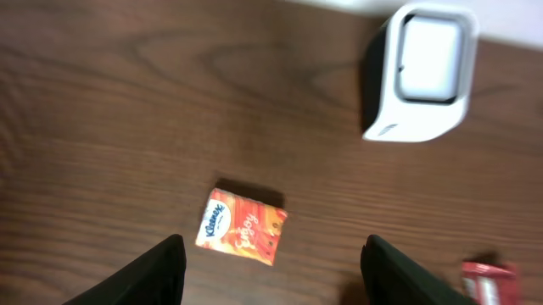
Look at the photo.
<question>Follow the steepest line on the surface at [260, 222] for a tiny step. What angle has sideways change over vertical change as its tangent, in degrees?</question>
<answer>76</answer>
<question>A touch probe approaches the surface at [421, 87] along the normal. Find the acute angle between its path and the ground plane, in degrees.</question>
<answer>72</answer>
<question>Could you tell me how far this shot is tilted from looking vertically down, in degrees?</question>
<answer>13</answer>
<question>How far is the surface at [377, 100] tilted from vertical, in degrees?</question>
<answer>7</answer>
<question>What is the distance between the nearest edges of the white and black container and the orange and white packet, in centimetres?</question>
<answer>11.9</answer>
